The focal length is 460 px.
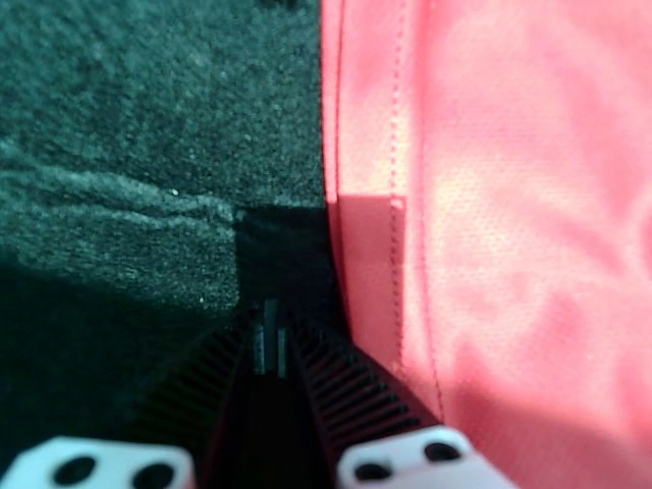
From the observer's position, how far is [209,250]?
11.9cm

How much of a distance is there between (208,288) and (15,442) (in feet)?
0.256

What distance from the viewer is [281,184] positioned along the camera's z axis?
11.6 centimetres

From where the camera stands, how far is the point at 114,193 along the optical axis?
11.4 cm

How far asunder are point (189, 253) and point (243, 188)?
0.072ft

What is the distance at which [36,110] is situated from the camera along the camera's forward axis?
110 millimetres

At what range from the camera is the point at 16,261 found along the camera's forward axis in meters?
0.119

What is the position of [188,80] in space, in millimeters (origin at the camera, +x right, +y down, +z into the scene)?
(-29, -37, 109)

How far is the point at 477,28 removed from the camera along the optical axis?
0.374 feet

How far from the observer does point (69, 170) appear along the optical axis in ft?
0.372

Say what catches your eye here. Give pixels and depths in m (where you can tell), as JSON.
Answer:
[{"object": "red shirt", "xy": [510, 255]}, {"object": "dark tabletop", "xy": [132, 153], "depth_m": 0.113}]

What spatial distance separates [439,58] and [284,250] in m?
0.061

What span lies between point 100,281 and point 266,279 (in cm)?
4.3

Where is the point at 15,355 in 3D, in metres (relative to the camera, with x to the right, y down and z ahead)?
(-0.082, 0.032, 0.128)

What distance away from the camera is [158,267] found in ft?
0.394
